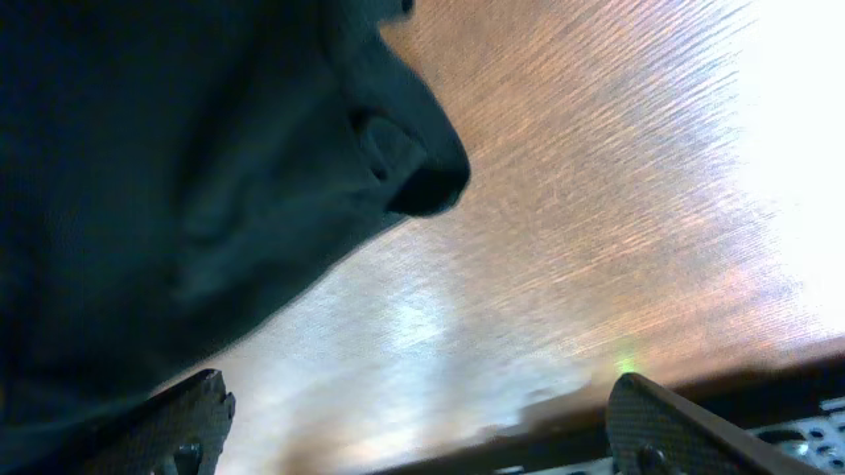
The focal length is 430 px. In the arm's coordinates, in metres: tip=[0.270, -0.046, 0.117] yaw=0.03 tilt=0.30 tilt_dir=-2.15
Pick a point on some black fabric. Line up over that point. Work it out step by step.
Black fabric: pixel (227, 137)
Spot straight below the gripper: (469, 139)
Error right in the picture ≈ -0.118 m
Error up in the picture ≈ -0.006 m
Picture right, in the arm's axes = (cos(yaw), sin(yaw)) = (cos(0.03), sin(0.03)) = (1.000, 0.030)
Picture up, in the arm's axes = (-sin(yaw), cos(yaw)) = (-0.030, 1.000)
Move = error right × picture right + error up × picture up = -0.118 × (1.000, 0.030) + (-0.006) × (-0.030, 1.000) = (-0.118, -0.010) m
Goal = tip + move = (0.270, -0.046) + (-0.118, -0.010) = (0.152, -0.056) m
Length of the move = √((-0.118)² + (-0.010)²) = 0.118 m
Already lined up (within 0.02 m)? 0.118 ≥ 0.02, so no
